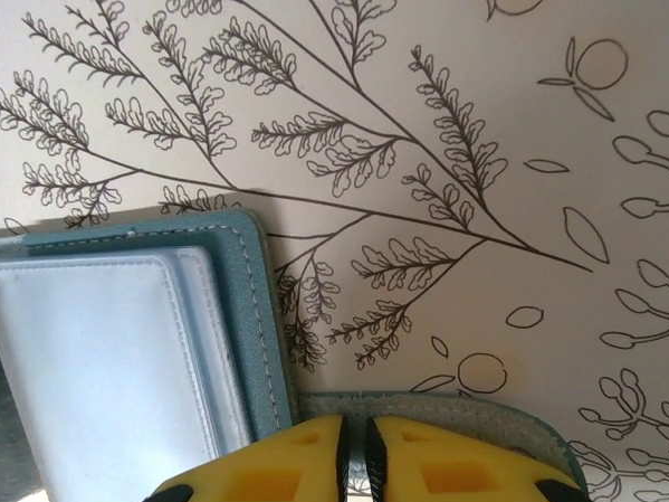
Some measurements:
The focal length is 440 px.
* **left or right the card holder at pixel x=113, y=347:** Left
* **the card holder at pixel x=113, y=347 distance along gripper axis:** 1.2 centimetres
* **up/down move to align with the card holder at pixel x=113, y=347 (tool frame):** Up by 1.4 centimetres
